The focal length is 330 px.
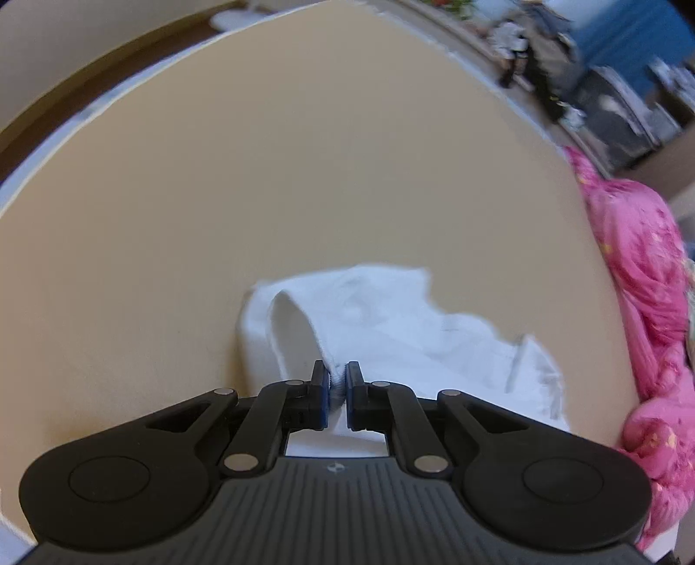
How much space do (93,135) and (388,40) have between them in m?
0.83

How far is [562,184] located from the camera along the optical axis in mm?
857

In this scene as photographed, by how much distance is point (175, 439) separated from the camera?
0.06 m

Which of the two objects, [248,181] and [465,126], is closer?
[248,181]

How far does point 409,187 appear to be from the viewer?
43.8 cm

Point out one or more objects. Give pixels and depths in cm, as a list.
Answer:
- tan bed (260,173): 34.0 cm
- white garment (391,322): 31.8 cm

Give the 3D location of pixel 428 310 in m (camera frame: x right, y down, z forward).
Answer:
(0.102, 0.022, 0.356)

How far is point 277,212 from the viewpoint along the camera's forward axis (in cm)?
32.8

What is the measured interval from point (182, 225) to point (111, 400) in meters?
0.17

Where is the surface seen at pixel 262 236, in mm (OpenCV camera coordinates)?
(-76, -54, 310)

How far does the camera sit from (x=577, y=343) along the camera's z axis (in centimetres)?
52.0

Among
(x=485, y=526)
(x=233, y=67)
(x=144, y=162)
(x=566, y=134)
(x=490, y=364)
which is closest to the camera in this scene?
(x=485, y=526)

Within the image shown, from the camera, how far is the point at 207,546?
0.04 meters

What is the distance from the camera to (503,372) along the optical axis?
0.37 m

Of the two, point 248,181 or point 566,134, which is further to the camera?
point 566,134

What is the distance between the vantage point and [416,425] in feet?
0.25

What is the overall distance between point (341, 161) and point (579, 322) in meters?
0.59

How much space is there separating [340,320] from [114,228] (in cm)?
23.4
